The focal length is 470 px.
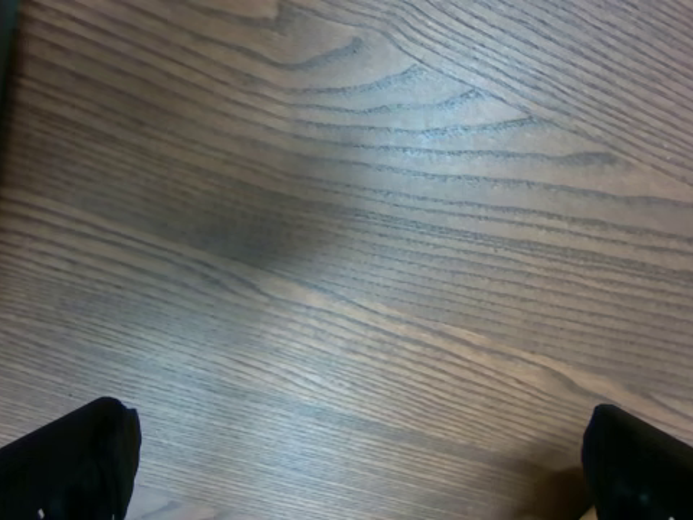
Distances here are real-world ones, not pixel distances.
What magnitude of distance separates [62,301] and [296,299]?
4.73 inches

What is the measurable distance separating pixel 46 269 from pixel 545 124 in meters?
0.262

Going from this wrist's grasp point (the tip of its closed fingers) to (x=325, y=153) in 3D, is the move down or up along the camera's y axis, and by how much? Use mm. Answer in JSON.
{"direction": "up", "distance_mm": 86}

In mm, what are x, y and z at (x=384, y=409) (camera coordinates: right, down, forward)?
(23, 90, 281)

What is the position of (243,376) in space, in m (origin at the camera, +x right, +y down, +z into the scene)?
(-0.058, 0.066, 0.266)

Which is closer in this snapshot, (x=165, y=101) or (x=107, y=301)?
(x=165, y=101)

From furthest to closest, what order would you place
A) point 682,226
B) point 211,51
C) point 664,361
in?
point 664,361 > point 682,226 > point 211,51

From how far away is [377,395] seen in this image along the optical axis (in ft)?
0.910

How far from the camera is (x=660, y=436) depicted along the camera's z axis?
0.250ft

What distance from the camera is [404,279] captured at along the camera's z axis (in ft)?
0.838

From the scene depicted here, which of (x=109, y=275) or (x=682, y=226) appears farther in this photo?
(x=682, y=226)

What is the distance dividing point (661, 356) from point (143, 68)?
13.09 inches

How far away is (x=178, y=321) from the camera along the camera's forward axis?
252 millimetres

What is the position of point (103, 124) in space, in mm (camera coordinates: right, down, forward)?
(-112, -62, 217)

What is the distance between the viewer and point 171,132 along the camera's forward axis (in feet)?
0.725

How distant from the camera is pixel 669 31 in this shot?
0.226 metres

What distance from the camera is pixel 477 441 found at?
0.967 ft

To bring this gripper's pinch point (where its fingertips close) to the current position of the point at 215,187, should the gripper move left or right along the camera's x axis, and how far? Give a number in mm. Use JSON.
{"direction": "left", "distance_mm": 64}

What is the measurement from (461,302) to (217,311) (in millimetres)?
134

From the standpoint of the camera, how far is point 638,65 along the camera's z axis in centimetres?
23.0

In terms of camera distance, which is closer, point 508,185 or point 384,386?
point 508,185

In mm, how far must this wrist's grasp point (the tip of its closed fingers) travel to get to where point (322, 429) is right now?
199

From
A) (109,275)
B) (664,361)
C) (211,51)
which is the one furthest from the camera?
(664,361)

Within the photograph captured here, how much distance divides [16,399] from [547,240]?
1.002 feet

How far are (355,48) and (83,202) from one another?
5.90 inches

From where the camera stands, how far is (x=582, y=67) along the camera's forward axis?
22.8 cm

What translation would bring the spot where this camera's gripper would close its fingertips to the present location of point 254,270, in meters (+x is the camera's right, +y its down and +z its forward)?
(-0.048, -0.028, 0.151)
